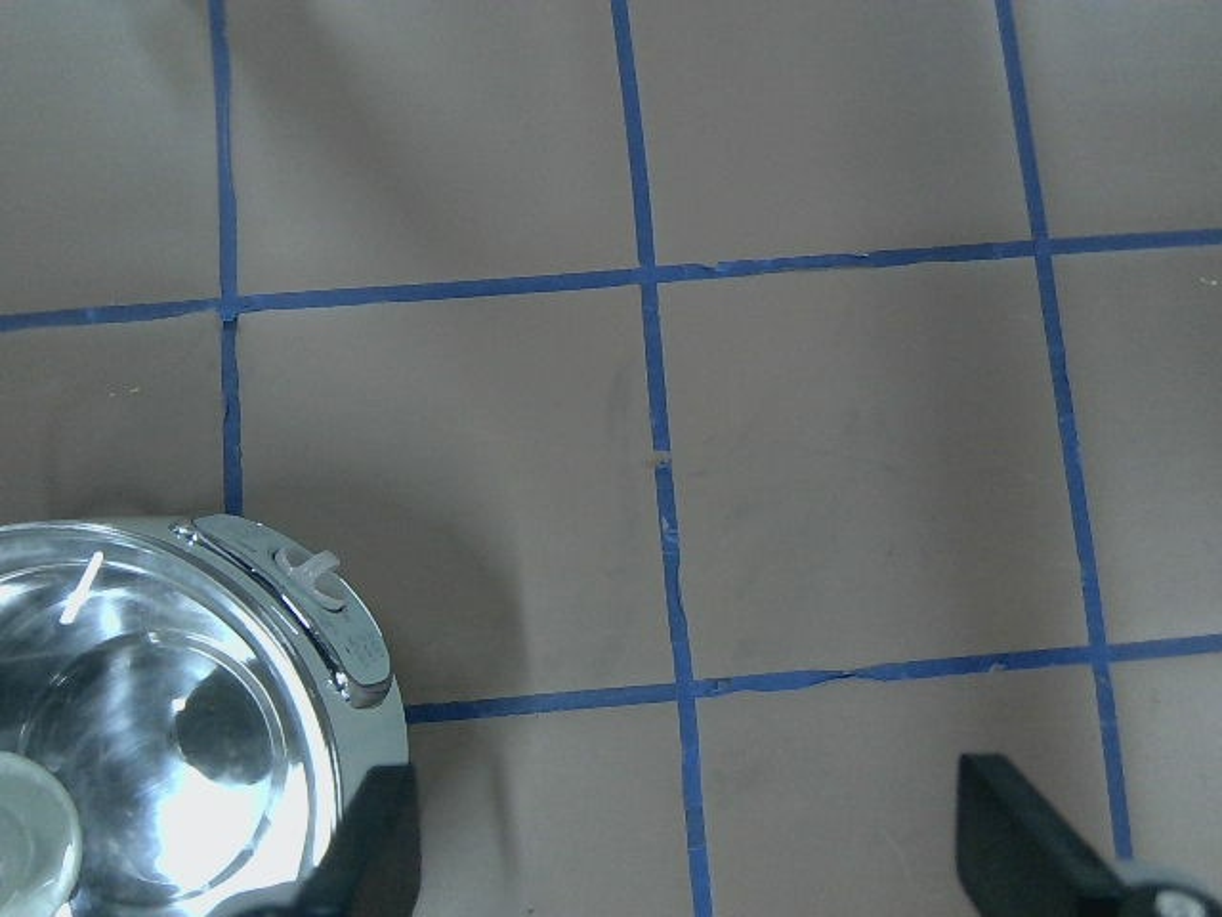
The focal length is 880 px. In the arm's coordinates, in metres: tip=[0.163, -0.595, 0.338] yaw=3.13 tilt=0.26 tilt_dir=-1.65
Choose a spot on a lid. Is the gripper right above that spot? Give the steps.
Lid: at (149, 688)
Spot straight below the gripper: (630, 665)
Gap right in the image ≈ -0.241 m
Gap up in the image ≈ -0.006 m
Image right, in the arm's axes = (cos(yaw), sin(yaw)) = (cos(3.13), sin(3.13)) = (-1.000, 0.012)
Image up, in the arm's axes = (-sin(yaw), cos(yaw)) = (-0.012, -1.000)
Move = gap right * image right + gap up * image up = -0.241 * (-1.000, 0.012) + (-0.006) * (-0.012, -1.000) = (0.241, 0.003) m
New position = tip + move = (0.163, -0.595) + (0.241, 0.003) = (0.404, -0.592) m
Distance to move = sqrt(0.241^2 + 0.003^2) = 0.241 m
Lined up (within 0.02 m)? 0.241 >= 0.02, so no
